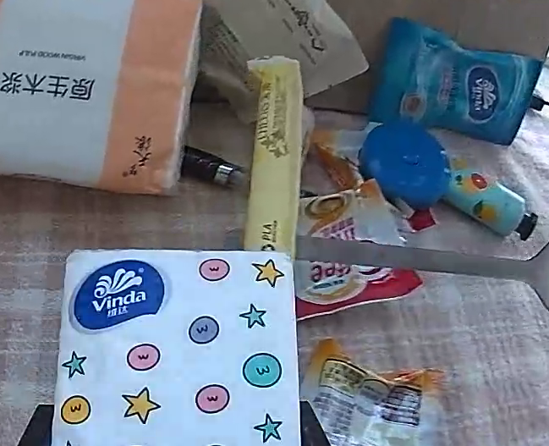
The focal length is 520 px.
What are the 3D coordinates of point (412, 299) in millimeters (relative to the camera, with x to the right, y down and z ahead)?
(64, 34, 233)

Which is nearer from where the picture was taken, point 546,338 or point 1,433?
point 1,433

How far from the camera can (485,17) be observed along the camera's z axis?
285 mm

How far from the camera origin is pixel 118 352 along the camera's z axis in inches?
3.78

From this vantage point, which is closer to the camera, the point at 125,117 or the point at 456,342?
the point at 125,117

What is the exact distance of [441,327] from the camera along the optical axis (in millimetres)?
227

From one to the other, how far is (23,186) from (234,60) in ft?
0.394

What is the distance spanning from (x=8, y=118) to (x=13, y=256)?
0.058 m

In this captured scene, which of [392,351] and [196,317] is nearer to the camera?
[196,317]

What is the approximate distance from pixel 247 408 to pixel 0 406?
0.368ft

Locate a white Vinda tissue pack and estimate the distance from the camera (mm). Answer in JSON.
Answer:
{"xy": [179, 409], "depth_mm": 92}

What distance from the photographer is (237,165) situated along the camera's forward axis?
9.70 inches

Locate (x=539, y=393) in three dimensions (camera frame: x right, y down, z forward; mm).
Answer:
(132, 76, 220)

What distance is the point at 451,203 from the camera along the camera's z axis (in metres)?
0.279

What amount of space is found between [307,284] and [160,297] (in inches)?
4.75

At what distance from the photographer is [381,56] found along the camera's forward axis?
28.8 centimetres

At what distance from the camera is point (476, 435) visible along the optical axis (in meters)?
0.197

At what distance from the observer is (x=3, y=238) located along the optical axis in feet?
0.654
